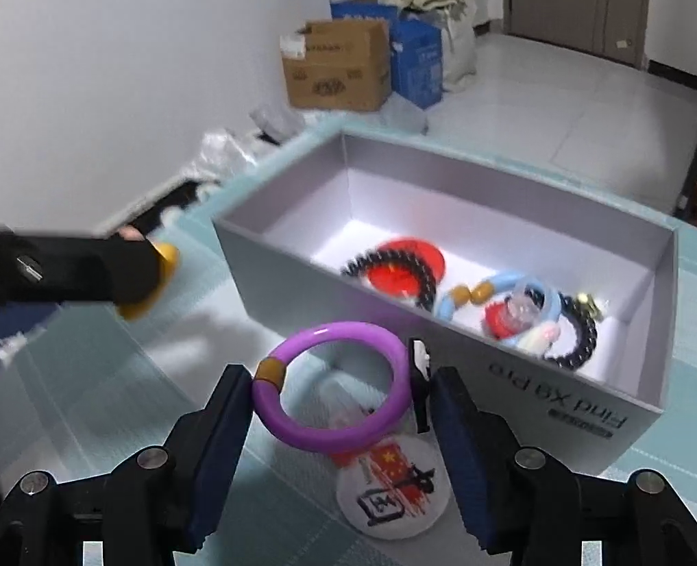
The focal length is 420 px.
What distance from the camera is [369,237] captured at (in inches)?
9.72

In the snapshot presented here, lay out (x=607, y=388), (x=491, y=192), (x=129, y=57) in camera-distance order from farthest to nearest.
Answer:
(x=129, y=57), (x=491, y=192), (x=607, y=388)

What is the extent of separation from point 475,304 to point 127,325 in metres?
0.19

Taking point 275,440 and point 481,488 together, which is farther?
point 275,440

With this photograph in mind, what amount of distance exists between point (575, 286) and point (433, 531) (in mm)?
134

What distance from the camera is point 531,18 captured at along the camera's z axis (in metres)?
1.87

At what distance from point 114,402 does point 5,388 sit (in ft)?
0.29

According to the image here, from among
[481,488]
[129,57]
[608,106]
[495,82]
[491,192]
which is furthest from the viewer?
[495,82]

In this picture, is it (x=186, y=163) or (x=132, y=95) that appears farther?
(x=186, y=163)

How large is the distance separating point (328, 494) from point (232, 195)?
8.62 inches

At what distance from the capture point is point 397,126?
1.06 metres

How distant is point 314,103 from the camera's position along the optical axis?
1.07 metres

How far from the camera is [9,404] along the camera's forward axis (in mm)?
176

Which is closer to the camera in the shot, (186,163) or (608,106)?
(186,163)

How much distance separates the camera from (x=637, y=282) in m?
0.17

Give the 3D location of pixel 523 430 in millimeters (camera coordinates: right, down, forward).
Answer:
(60, 52, 132)

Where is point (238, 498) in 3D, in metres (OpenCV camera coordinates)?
(-0.042, 0.084, 0.146)

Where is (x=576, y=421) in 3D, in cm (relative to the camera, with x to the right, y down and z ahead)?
(7.0, 4.3, 11.2)

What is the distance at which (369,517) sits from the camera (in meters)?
0.13

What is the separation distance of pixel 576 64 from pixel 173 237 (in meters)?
2.12

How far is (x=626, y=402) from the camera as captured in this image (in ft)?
0.31

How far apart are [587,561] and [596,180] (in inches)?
43.34

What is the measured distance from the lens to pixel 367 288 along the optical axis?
13.5 centimetres
